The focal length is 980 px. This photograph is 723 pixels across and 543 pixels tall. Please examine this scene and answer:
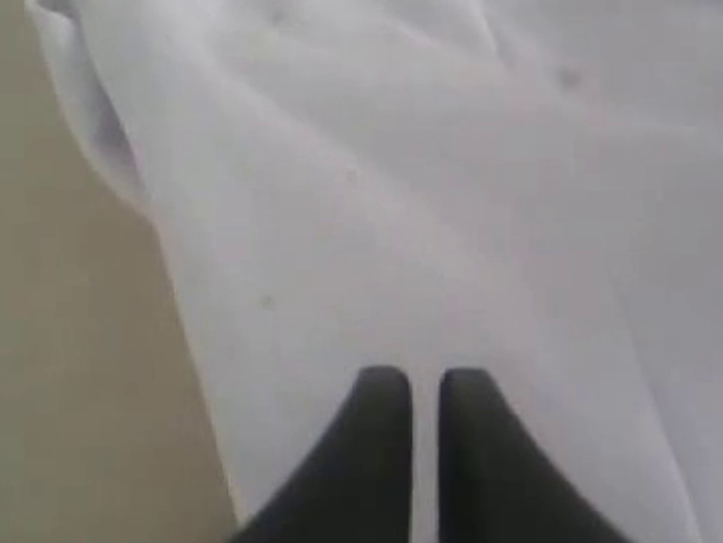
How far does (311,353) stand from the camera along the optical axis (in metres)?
0.242

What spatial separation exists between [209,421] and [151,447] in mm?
14

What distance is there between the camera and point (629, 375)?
9.84 inches

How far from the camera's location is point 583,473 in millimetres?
242

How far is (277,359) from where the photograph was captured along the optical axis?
24.1 cm

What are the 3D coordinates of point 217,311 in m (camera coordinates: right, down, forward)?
(-0.035, 0.010, 0.243)

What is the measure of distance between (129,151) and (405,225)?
0.072 m

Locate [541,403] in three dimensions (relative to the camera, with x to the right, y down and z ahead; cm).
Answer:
(4.5, 3.3, 24.5)

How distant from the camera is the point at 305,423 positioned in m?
0.238

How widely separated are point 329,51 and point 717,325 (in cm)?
12.5

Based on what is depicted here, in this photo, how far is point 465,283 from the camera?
0.250 meters

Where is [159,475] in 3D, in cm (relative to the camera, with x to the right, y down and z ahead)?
(-4.8, 4.8, 24.1)

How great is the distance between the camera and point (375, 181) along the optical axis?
25.5cm

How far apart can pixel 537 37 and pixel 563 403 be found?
0.101m

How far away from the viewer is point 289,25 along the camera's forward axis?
26.2cm

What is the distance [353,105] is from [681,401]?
0.375 feet

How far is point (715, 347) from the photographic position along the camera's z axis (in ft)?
0.828
